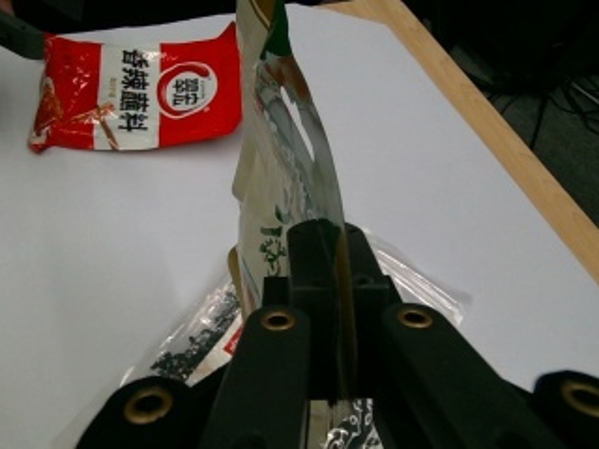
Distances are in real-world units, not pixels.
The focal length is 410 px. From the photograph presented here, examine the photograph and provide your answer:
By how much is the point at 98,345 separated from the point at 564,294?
1.320ft

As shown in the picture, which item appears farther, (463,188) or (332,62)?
(332,62)

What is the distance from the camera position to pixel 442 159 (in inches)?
17.30

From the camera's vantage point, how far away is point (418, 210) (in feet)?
1.32

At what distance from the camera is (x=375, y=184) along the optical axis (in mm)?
409

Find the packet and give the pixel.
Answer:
(285,141)

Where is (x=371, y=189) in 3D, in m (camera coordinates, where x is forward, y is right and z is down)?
(0.404, 0.071, -0.034)

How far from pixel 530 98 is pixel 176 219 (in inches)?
66.48

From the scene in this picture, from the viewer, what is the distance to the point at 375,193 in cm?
40.3

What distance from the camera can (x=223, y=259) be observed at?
341mm

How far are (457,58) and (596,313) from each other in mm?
1479

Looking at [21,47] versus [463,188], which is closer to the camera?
[21,47]

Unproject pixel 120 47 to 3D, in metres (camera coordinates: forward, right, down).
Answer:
(0.422, -0.189, -0.187)

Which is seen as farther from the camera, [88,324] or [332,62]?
[332,62]

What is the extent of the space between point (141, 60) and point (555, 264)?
0.47 m

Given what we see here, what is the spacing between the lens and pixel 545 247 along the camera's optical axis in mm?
404

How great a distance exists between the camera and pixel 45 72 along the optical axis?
38.3 centimetres

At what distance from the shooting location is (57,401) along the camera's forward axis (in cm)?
27.0
